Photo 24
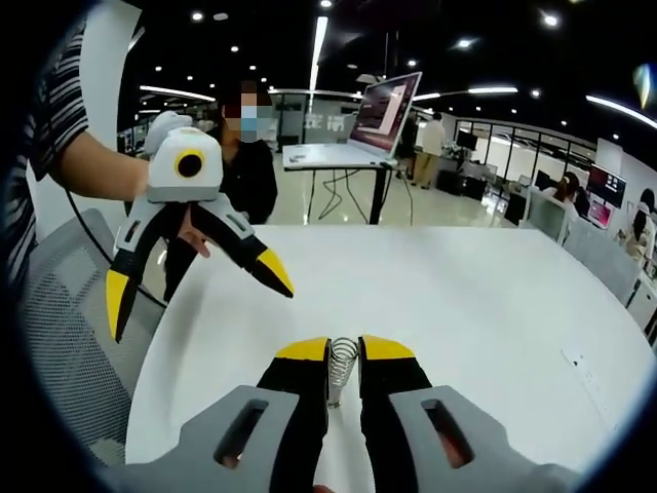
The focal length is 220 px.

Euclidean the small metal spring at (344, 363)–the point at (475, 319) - 25.1 cm
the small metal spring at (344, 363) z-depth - 11.4 cm
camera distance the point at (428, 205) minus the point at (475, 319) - 321.7 cm
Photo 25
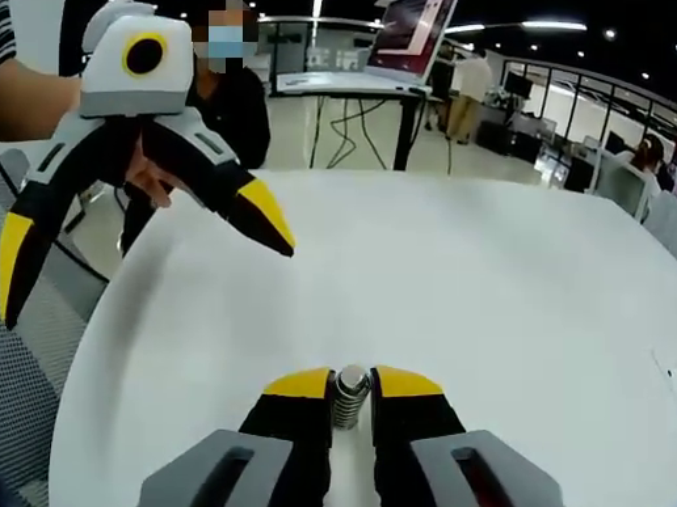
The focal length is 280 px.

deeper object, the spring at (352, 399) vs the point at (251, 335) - the point at (251, 335)
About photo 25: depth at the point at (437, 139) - 416.5 cm
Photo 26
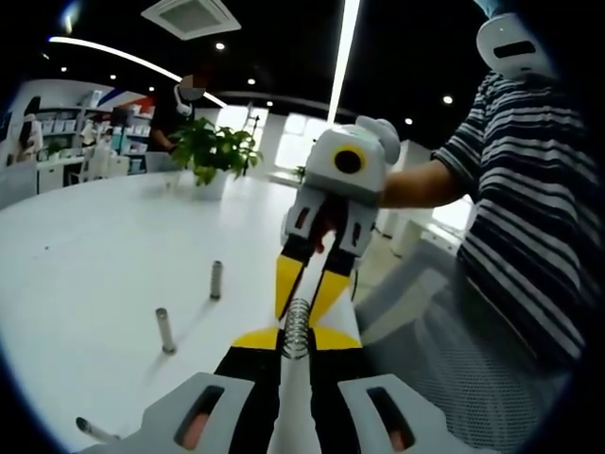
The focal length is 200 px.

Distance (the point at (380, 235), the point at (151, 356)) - 502.2 cm
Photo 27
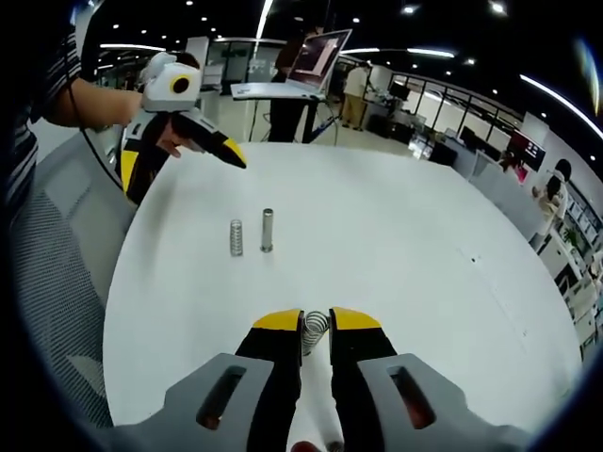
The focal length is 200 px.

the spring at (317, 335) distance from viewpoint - 11.5 cm
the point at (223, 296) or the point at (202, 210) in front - the point at (223, 296)
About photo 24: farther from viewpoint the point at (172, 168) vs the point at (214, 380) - the point at (214, 380)
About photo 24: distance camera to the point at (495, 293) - 31.3 cm
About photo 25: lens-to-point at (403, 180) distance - 44.3 cm
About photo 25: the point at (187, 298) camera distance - 20.7 cm
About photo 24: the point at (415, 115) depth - 472.7 cm
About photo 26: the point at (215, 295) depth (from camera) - 25.3 cm
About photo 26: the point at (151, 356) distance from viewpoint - 13.3 cm
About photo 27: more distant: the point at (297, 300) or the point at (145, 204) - the point at (145, 204)
